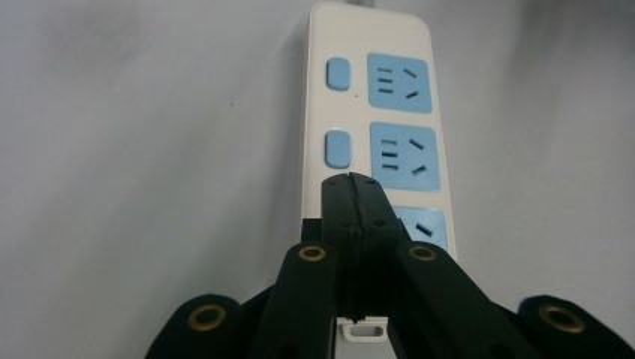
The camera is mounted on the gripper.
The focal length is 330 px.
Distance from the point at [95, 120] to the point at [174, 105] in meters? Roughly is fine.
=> 0.04 m
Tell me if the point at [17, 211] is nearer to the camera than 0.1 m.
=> No
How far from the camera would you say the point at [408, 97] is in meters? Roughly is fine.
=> 0.17 m
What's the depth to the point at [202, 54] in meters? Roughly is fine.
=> 0.19 m
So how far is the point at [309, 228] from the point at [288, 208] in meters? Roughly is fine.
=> 0.08 m
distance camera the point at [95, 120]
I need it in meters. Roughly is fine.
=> 0.17 m
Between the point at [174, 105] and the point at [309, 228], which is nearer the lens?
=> The point at [309, 228]
